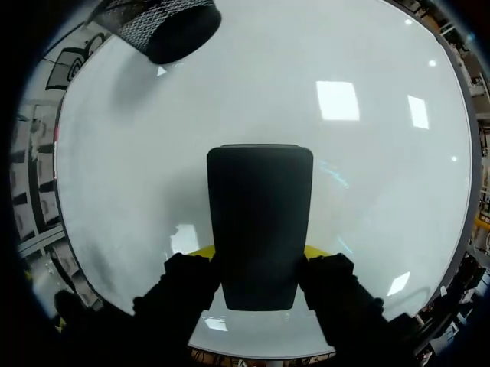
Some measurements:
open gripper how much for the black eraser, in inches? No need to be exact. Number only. 2
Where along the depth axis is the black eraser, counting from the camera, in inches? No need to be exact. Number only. 3
